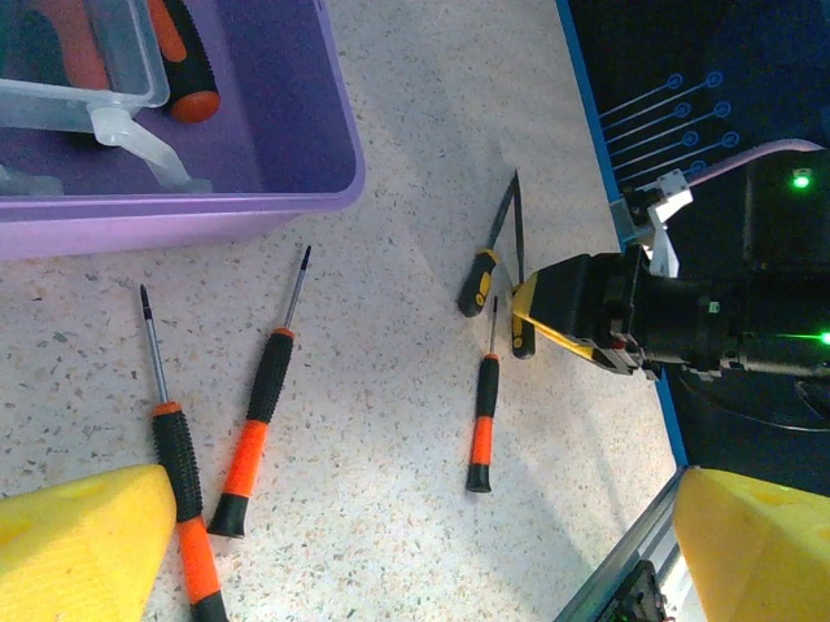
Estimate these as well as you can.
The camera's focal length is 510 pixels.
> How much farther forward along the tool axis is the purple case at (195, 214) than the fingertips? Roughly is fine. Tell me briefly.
Looks like 4 inches.
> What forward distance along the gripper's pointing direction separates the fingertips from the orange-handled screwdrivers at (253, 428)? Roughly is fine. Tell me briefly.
Still 4 inches.
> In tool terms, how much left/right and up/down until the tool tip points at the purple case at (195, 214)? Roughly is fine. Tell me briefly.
You'd go 3 inches left and 1 inch up.
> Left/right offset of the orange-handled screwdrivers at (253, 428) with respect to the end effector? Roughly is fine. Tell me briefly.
3 inches left.
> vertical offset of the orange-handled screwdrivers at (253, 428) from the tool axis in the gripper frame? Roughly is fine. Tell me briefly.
It's 3 inches down in the gripper's frame.
